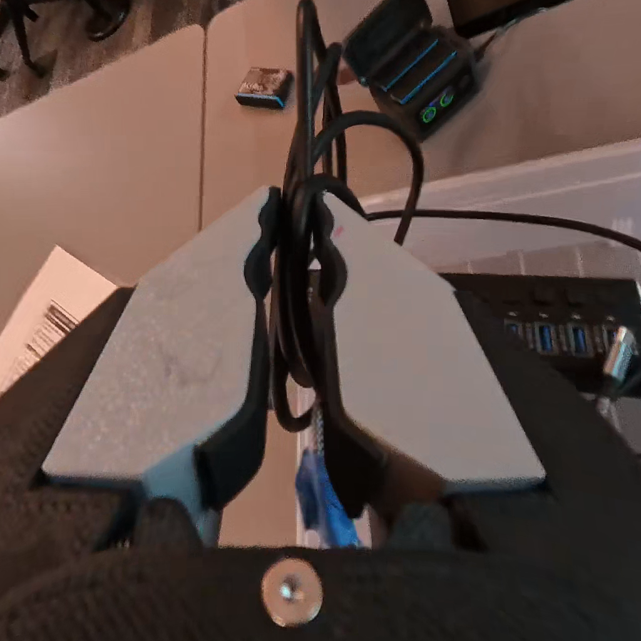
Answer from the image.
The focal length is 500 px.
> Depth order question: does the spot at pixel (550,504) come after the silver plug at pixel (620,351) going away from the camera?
no
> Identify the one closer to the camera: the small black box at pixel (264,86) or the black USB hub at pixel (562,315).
the black USB hub
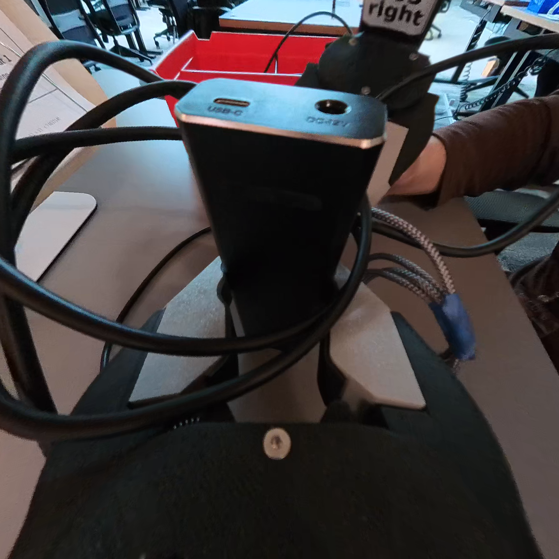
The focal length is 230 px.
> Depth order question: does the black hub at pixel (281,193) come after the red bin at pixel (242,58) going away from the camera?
no
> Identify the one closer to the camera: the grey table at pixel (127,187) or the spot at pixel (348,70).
the spot at pixel (348,70)
